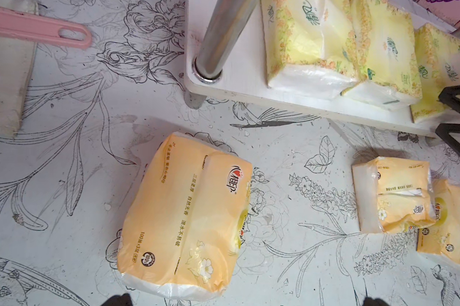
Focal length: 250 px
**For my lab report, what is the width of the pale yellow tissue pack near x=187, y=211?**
10.2 centimeters or so.

